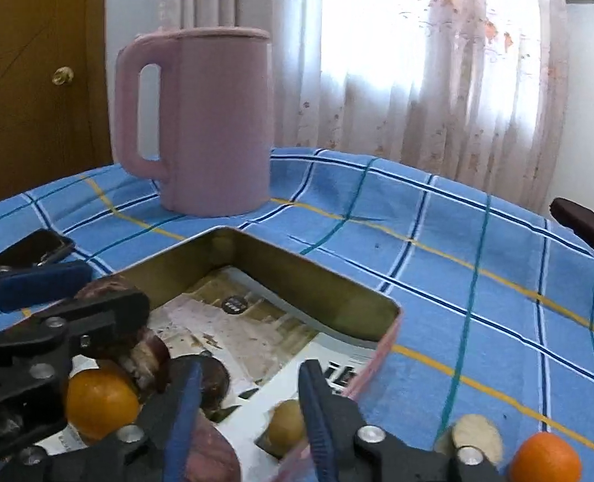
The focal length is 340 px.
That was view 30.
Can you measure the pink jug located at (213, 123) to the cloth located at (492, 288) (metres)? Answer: The Euclidean distance from the pink jug located at (213, 123) to the cloth located at (492, 288) measures 0.325 meters.
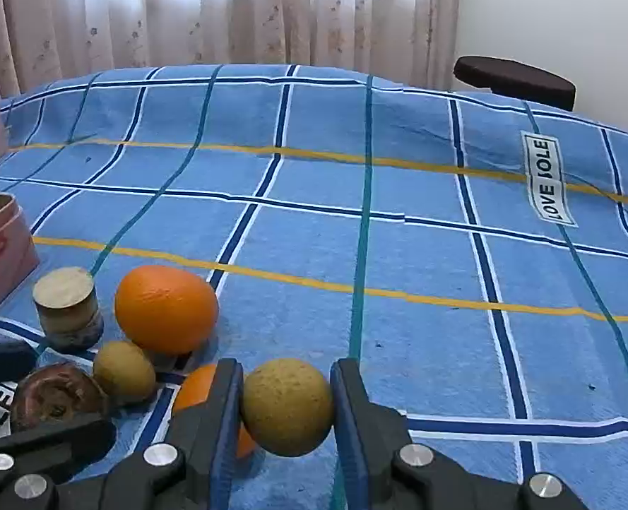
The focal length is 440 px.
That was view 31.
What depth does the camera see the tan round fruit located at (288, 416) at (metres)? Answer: The range from the camera to the tan round fruit located at (288, 416) is 0.100 meters.
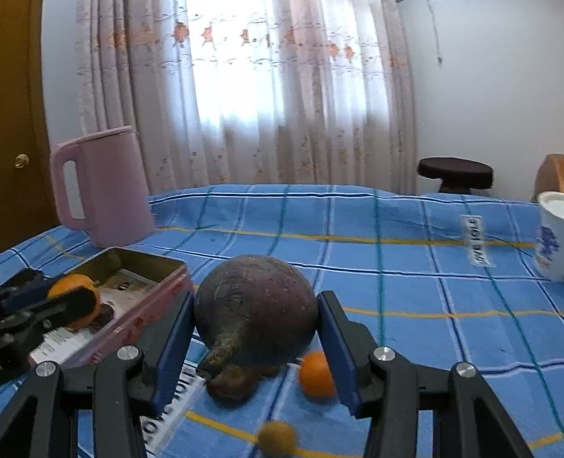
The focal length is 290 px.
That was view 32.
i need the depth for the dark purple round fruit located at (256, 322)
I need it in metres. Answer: Measured from the camera, the dark purple round fruit located at (256, 322) is 0.094 meters away.
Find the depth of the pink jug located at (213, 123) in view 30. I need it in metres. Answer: The pink jug located at (213, 123) in view 30 sits 0.334 meters from the camera.
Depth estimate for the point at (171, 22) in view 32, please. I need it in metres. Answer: From the lens, the point at (171, 22) in view 32 is about 0.928 meters away.
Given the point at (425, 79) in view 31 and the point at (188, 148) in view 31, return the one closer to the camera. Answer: Of the point at (425, 79) in view 31 and the point at (188, 148) in view 31, the shallower in depth is the point at (188, 148) in view 31.
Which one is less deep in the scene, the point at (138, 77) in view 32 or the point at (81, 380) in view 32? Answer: Between the point at (138, 77) in view 32 and the point at (81, 380) in view 32, the lens is nearest to the point at (81, 380) in view 32.
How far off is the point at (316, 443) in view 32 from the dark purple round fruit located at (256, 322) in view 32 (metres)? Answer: The direct distance between the dark purple round fruit located at (256, 322) in view 32 and the point at (316, 443) in view 32 works out to 0.127 meters.
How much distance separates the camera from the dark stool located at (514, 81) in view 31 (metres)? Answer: Along the camera's viewing axis, the dark stool located at (514, 81) in view 31 is 1.644 meters out.
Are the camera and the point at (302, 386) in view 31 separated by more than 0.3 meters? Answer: No
